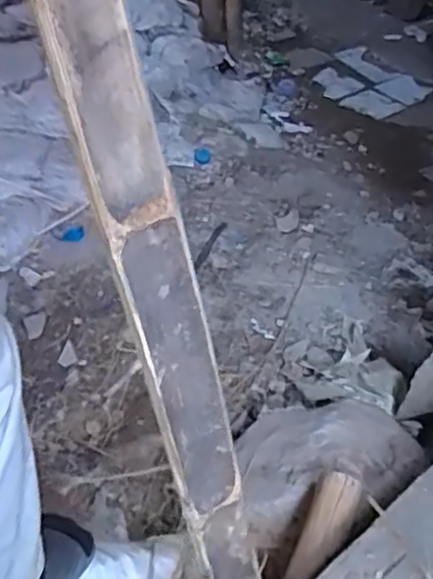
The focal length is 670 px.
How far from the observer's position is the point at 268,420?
1.339m

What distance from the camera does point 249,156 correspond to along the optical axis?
240.3 cm

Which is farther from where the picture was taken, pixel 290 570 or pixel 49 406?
pixel 49 406

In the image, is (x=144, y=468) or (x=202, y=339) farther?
(x=144, y=468)

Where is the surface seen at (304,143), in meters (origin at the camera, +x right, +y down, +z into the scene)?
(0.372, -0.617, 2.799)

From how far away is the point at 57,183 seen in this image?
6.773 ft

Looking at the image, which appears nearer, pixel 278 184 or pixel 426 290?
pixel 426 290

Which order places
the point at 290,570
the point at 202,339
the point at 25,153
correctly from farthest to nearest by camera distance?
the point at 25,153
the point at 290,570
the point at 202,339

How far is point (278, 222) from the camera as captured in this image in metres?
2.118

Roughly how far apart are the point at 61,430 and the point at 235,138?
1398 mm

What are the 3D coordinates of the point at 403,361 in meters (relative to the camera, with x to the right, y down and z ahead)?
(0.431, 0.163, 1.583)

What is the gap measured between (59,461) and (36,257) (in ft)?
2.210

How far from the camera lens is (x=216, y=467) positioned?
58.5 centimetres

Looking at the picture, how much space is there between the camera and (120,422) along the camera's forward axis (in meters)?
1.499

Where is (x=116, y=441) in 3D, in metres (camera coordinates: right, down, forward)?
(-0.207, 0.307, 1.448)

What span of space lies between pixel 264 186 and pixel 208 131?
43.6cm

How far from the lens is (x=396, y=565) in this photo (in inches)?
36.78

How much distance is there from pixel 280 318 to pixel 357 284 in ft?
0.918

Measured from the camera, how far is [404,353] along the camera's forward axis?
1621 millimetres

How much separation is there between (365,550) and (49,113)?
1918 mm

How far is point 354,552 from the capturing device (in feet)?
3.148

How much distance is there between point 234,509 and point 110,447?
863mm

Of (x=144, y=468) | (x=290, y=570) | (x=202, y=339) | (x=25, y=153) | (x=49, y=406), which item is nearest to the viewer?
(x=202, y=339)
